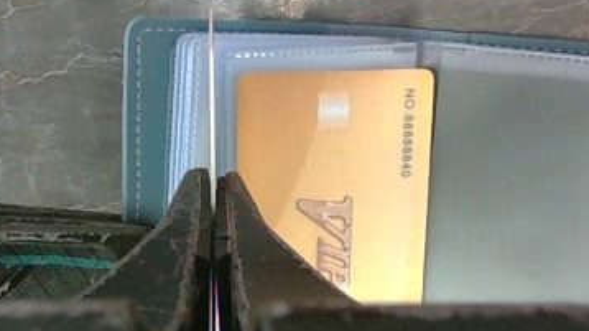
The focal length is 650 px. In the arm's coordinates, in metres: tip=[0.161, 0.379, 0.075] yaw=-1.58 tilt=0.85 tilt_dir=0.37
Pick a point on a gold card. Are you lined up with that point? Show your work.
Gold card: at (333, 144)
Where the gripper would land if lowered vertically: (246, 170)
Error right in the picture ≈ 0.021 m
Error up in the picture ≈ 0.007 m
Picture right, in the arm's axes = (cos(yaw), sin(yaw)) = (cos(-1.58), sin(-1.58)) = (-0.009, -1.000)
Picture up, in the arm's axes = (-sin(yaw), cos(yaw)) = (1.000, -0.009)
Move = error right × picture right + error up × picture up = 0.021 × (-0.009, -1.000) + 0.007 × (1.000, -0.009) = (0.007, -0.021) m
Target = tip + move = (0.161, 0.379) + (0.007, -0.021) = (0.168, 0.358) m
Length of the move = √(0.007² + (-0.021)²) = 0.022 m
Lined up (within 0.02 m)? 0.022 ≥ 0.02, so no
